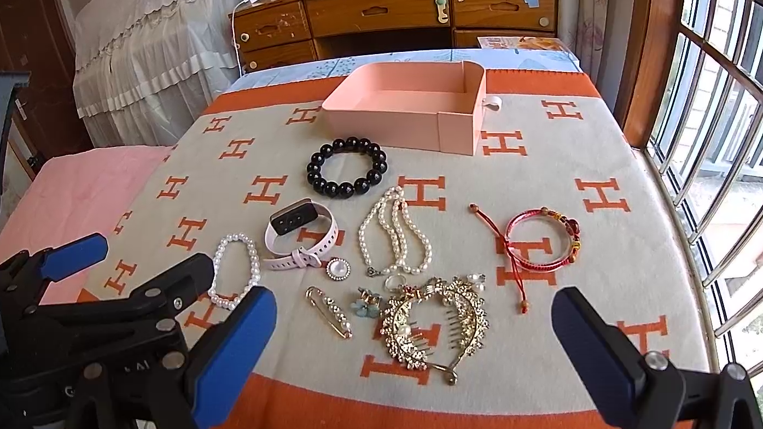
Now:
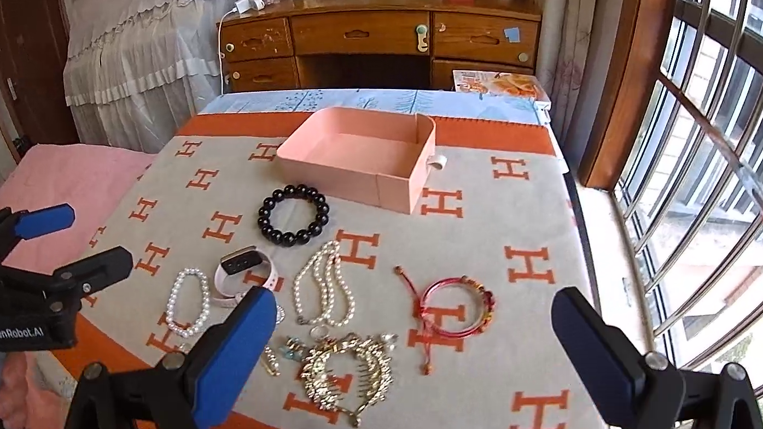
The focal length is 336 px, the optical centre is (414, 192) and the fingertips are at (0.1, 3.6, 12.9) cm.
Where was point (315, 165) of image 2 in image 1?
[368, 112]
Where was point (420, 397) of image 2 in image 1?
[520, 339]
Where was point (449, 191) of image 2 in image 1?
[508, 132]
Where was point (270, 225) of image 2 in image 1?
[322, 179]
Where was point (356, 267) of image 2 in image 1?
[426, 210]
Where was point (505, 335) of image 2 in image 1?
[594, 265]
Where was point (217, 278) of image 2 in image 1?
[267, 238]
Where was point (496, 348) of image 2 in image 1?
[588, 279]
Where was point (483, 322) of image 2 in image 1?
[571, 251]
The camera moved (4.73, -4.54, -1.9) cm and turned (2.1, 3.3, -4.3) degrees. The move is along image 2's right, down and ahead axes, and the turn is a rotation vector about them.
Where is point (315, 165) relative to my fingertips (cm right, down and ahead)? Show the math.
Match in image 1: (368, 112)
Lens distortion: small
Corrected for the turn = (368, 112) rotated by (-2.1, -3.3, 4.3) degrees = (354, 120)
Shift in y = 120 - 165 = -45 px
Pixels from centre = 120 - 192 = -72 px
Depth = (focal length * move down - pixels from centre * move ahead) / shift = (336 * (-4.54) - (-72) * (-1.9)) / (-45) = (-1525.44 - 136.8) / (-45) = -1662.24 / (-45) = 36.9 cm
Right of the camera ~ -11.1 cm
Down from the camera ~ -3.1 cm
From the fingertips = (right, down, depth) - fingertips = (-11.1, -3.1, 36.9) - (0.1, 3.6, 12.9) = (-11.2, -6.7, 24.0) cm
Is that point where the fingertips would close? no
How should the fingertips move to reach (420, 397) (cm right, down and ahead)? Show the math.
Match in image 1: (520, 339)
Lens distortion: too large to triangulate
Depth by eye ~ 22.3 cm
Right of the camera ~ 0.5 cm
Down from the camera ~ 15.7 cm
From the fingertips = (right, down, depth) - fingertips = (0.5, 15.7, 22.3) - (0.1, 3.6, 12.9) = (0.4, 12.1, 9.4) cm
Is that point where the fingertips would close? no
